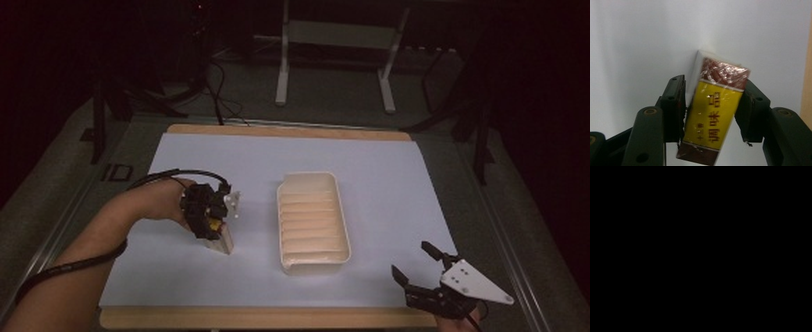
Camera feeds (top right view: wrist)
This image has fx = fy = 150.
The 3D distance between the small box near [714, 111] and pixel [736, 147] comes to 16 centimetres.
In the comparison between the small box near [714, 111] and pixel [754, 70], the closer to the camera is the small box near [714, 111].
Pixel [688, 139] has a depth from the camera of 9 centimetres.
Relative to the camera, pixel [761, 120] sits at a depth of 8 centimetres.
The range from the camera to pixel [765, 121] is 8 centimetres.
Measured from the camera, the closer of pixel [690, 129] and pixel [755, 75] is pixel [690, 129].
